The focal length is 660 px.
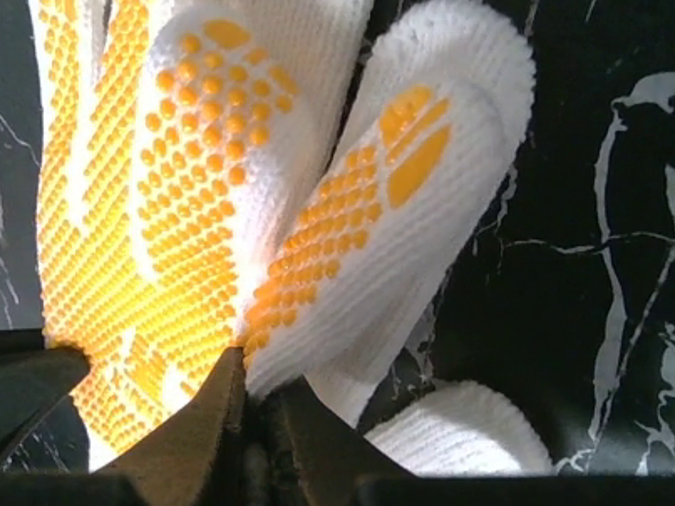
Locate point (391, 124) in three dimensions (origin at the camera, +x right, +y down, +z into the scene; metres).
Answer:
(0.008, -0.019, 0.101)

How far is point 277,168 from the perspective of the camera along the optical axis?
0.395 feet

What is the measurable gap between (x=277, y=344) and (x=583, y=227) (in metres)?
0.054

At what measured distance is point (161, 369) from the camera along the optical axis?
17.7 centimetres

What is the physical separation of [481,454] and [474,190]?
0.195 feet

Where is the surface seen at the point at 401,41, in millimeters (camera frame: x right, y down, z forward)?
(9, -32, 103)

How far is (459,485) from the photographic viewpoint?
33 millimetres

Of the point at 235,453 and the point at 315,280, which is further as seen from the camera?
the point at 315,280

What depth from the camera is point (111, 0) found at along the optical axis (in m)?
0.134

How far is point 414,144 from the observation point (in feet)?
0.319

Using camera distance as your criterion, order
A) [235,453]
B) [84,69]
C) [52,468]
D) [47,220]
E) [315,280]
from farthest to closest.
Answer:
[52,468], [47,220], [84,69], [315,280], [235,453]

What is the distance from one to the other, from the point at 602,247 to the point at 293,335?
52mm

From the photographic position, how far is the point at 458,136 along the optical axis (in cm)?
9.3

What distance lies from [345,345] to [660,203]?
0.055 metres

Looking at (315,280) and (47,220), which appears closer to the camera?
(315,280)

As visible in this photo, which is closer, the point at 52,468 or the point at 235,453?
the point at 235,453

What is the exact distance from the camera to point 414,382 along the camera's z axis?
0.146 m

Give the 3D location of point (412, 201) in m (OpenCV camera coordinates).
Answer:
(0.011, -0.007, 0.099)

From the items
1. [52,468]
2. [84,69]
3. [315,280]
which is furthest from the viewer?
[52,468]

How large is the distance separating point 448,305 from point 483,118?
1.88 inches

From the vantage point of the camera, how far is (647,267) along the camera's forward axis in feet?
0.347

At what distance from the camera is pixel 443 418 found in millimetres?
136
